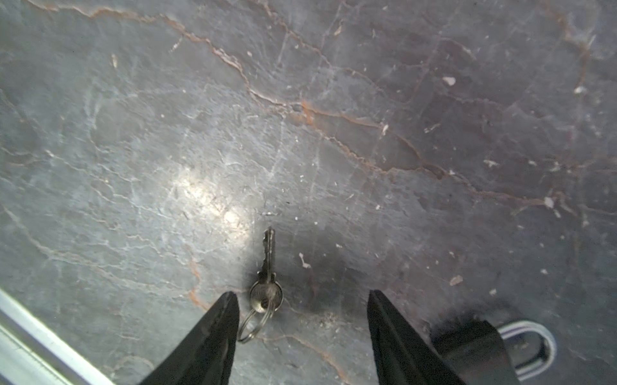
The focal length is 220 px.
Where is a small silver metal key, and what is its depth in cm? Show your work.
Pixel: (266, 290)
Edges: (253, 284), (282, 292)
Size in the image = √((282 - 253)² + (292 - 284)²) = 30 px
Real size ≈ 1.5 cm
Depth = focal length × real size / size in the image = 220 × 1.5 / 30 = 11.0 cm
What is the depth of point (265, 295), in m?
0.11
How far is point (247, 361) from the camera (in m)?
0.11
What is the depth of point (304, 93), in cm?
10.0
